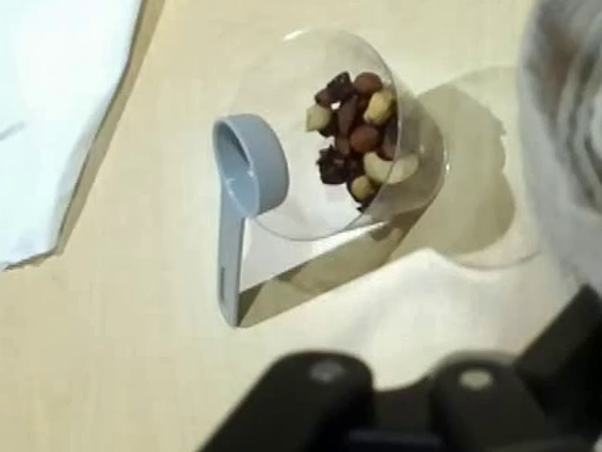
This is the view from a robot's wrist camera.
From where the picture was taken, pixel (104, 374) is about 57.8 cm away.
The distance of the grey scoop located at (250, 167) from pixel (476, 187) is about 11.5 cm.
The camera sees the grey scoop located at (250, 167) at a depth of 37.8 cm.
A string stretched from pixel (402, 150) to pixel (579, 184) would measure 26.9 cm.
